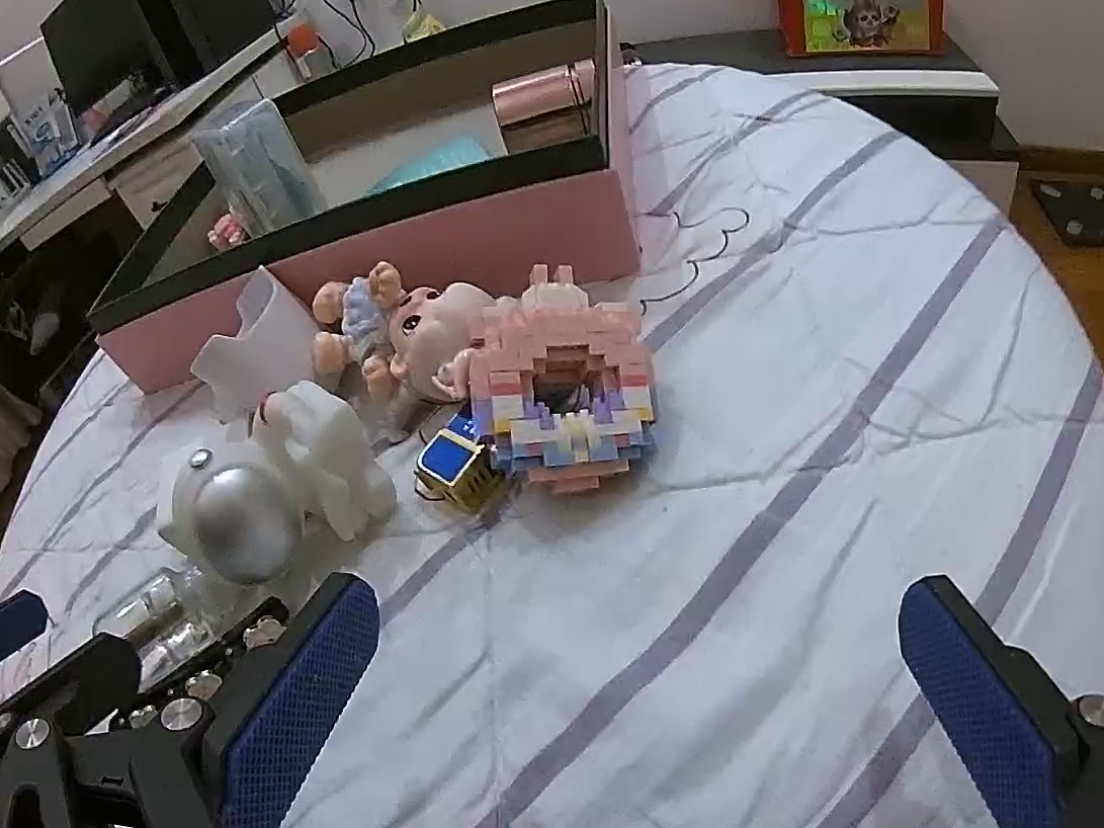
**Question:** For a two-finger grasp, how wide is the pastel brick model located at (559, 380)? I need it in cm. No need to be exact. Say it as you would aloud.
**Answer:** five centimetres

